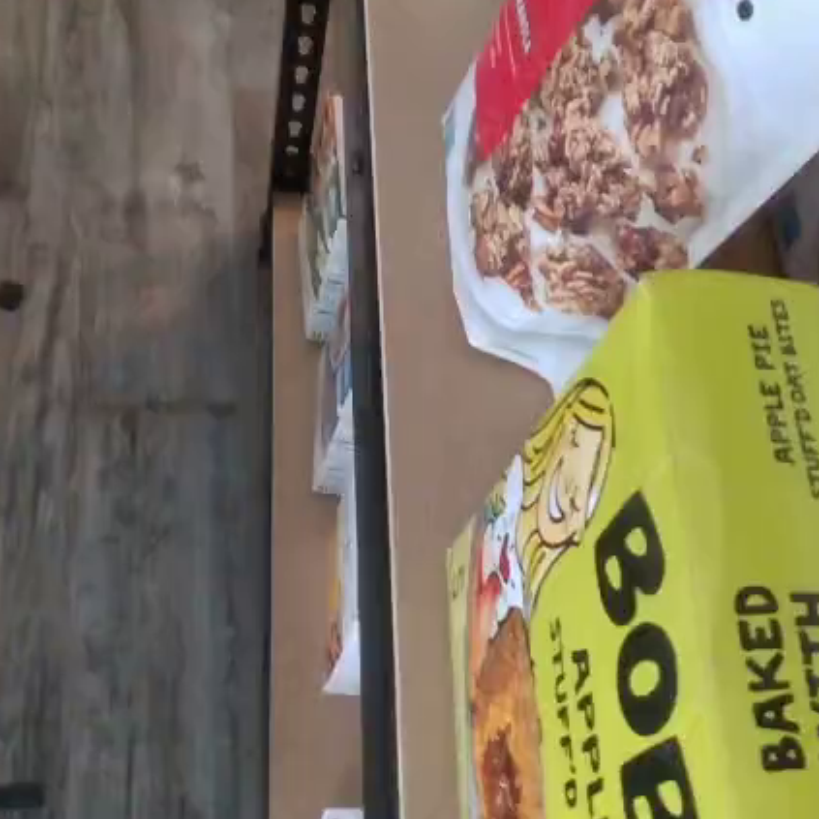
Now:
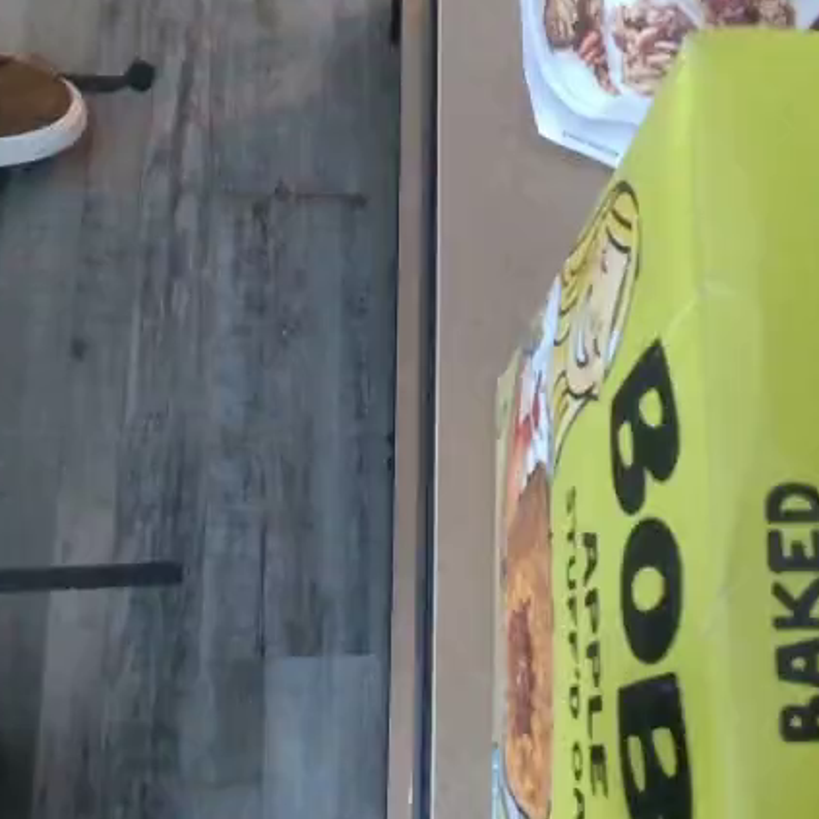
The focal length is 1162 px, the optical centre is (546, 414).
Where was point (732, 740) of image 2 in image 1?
[728, 773]
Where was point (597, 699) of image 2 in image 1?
[597, 782]
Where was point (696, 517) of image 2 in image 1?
[684, 615]
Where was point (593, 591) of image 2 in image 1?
[587, 695]
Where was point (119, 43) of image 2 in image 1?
out of view
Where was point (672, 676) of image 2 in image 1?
[673, 738]
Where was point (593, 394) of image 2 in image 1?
[573, 541]
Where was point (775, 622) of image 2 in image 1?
[750, 686]
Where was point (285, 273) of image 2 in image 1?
[155, 482]
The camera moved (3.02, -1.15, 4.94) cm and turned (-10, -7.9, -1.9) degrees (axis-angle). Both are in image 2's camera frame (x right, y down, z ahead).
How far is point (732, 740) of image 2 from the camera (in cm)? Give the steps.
In image 1: (728, 773)
Lens distortion: small
With the camera's turn undone = (728, 773) rotated by (10, 7.9, 1.9) degrees = (878, 576)
Parallax in y = 576 − 740 = -164 px
Pixels from centre = 576 − 414 = 162 px
Depth = (focal length × move down − pixels from centre × move ahead) / parallax = (1162 × (-1.15) − 162 × 4.94) / (-164) = (-1336.3 − 800.28) / (-164) = -2136.58 / (-164) = 13.0 cm
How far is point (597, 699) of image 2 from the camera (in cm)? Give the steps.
In image 1: (597, 782)
Lens distortion: small
With the camera's turn undone = (597, 782) rotated by (10, 7.9, 1.9) degrees = (746, 576)
Parallax in x = 746 − 597 = 149 px
Pixels from centre = 746 − 546 = 200 px
Depth = (focal length × move right − pixels from centre × move ahead) / parallax = (1162 × 3.02 − 200 × 4.94) / 149 = (3509.24 − 988) / 149 = 2521.24 / 149 = 16.9 cm
